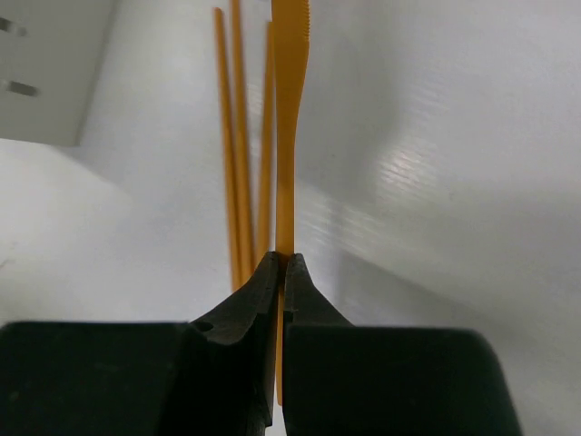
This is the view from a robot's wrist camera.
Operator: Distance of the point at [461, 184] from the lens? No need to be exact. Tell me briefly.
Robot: It's about 7 in away.
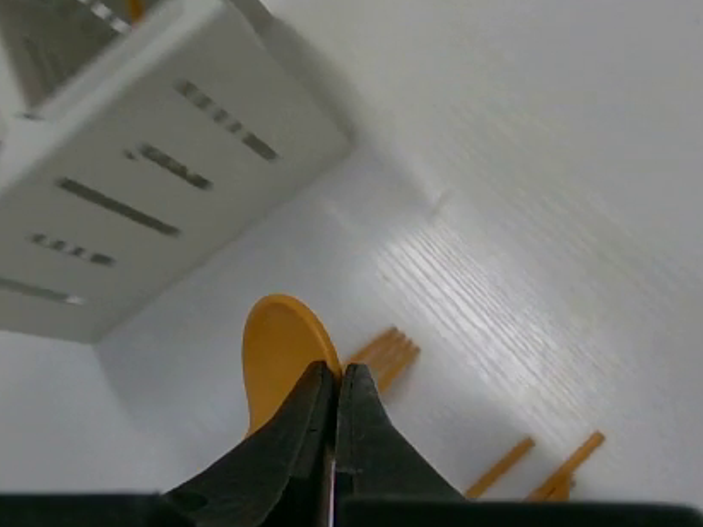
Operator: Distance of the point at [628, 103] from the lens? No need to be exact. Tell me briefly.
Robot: It's about 12 in away.
